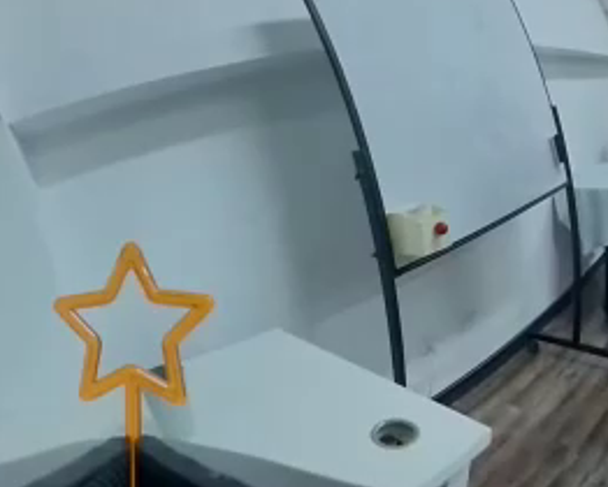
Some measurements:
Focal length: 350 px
[request] Which lies at a shorter distance from the camera: the thin shaft at (133, 444) or the point at (395, 86)?
(A) the point at (395, 86)
(B) the thin shaft at (133, 444)
[reply] B
[request] Can you see whether the point at (182, 272) or the point at (82, 353) is farther from the camera?
(A) the point at (82, 353)
(B) the point at (182, 272)
[reply] B
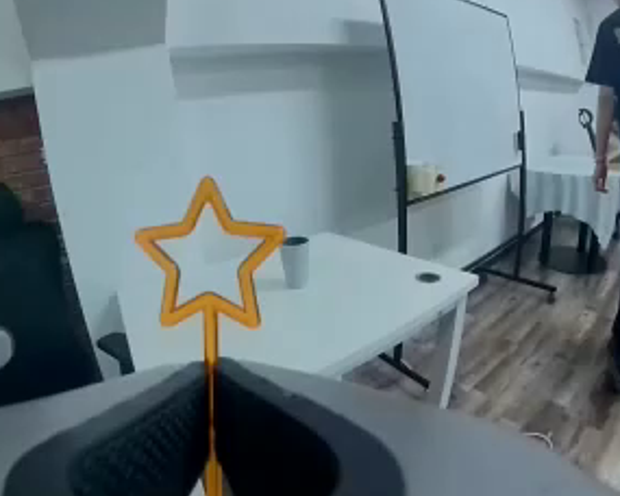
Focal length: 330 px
[request] Which lies at a shorter distance from the camera: the small grey cup at (296, 262) or the whiteboard at (455, 107)?
(A) the small grey cup
(B) the whiteboard
[reply] A
[request] Can you see whether the white table at (355, 307) or the point at (183, 120) is farther from the camera?
(A) the point at (183, 120)
(B) the white table at (355, 307)
[reply] A
